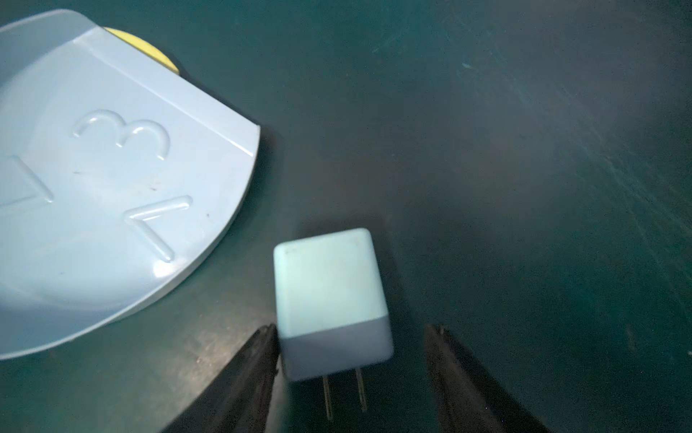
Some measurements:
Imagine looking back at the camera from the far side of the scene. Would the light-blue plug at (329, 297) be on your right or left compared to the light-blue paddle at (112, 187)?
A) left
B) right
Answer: A
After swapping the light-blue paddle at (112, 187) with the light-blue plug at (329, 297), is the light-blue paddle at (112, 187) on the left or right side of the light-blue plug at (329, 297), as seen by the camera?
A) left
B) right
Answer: B
